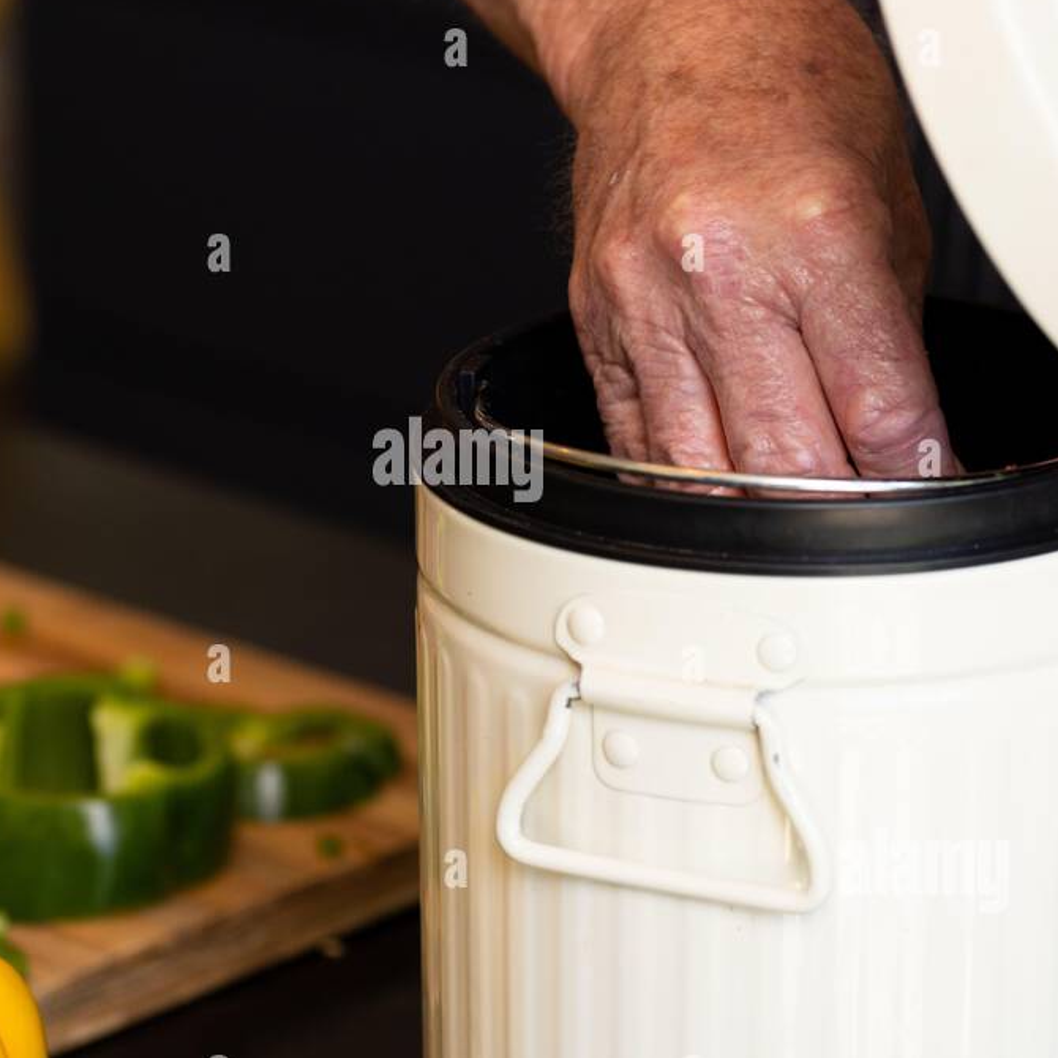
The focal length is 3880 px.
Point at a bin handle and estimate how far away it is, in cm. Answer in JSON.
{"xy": [660, 872], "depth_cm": 72.0}
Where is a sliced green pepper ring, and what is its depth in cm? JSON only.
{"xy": [73, 798], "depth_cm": 96.1}
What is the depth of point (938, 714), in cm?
71.0
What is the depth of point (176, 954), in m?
0.946
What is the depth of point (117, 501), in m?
1.280
